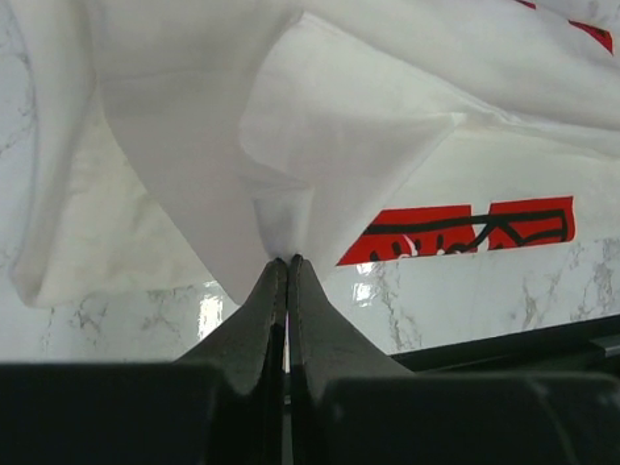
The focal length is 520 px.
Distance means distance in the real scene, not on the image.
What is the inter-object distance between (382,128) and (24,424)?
12.53 inches

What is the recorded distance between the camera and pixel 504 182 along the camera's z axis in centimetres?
41.4

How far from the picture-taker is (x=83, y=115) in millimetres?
264

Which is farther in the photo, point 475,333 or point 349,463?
point 475,333

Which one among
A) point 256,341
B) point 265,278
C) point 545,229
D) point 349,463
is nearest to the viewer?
point 349,463

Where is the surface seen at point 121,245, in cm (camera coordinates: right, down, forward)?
(-10.8, 0.7, 29.2)

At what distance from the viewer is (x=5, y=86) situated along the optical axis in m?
0.244

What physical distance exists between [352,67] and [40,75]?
17.4cm

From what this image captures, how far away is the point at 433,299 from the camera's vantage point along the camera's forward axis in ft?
1.364

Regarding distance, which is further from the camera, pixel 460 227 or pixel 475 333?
pixel 475 333

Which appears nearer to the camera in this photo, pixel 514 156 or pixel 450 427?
pixel 450 427

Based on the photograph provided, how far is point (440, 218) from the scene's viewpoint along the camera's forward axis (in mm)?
387

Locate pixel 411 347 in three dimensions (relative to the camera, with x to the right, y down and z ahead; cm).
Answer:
(8.0, 9.1, 41.9)

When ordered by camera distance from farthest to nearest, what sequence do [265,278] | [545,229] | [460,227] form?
[545,229] → [460,227] → [265,278]

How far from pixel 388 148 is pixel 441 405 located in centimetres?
31.3

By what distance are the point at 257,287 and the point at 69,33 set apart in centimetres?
20.7

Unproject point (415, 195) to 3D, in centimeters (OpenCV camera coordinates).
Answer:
(7.6, -2.7, 37.7)

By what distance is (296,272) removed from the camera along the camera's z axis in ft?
0.413

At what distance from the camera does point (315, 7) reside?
285 millimetres

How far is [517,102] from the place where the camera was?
375 millimetres

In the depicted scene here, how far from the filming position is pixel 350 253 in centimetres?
35.4

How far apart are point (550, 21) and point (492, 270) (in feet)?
0.649

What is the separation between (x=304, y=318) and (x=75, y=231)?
0.729 feet
